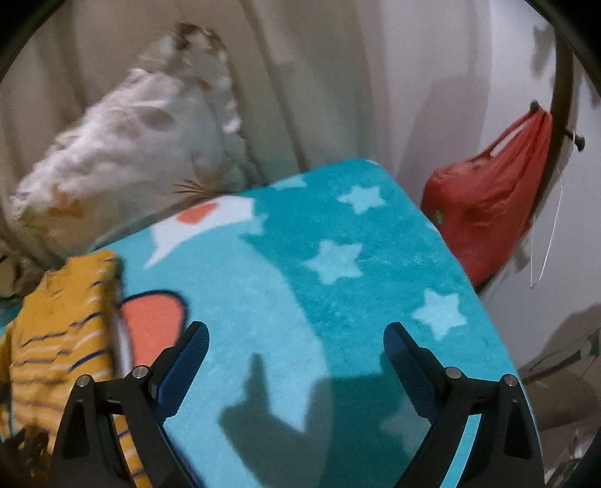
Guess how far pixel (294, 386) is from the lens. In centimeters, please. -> 15.2 centimeters
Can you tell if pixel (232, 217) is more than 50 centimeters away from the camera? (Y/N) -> N
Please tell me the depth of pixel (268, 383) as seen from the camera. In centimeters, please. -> 15.6 centimeters
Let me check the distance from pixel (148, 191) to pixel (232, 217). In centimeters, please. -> 13.9 centimeters
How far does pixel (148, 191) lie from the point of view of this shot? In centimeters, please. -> 27.0 centimeters
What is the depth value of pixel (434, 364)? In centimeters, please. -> 6.9 centimeters
